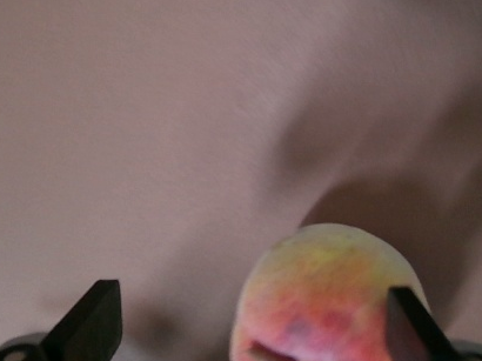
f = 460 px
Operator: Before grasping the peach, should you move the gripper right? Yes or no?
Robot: Yes.
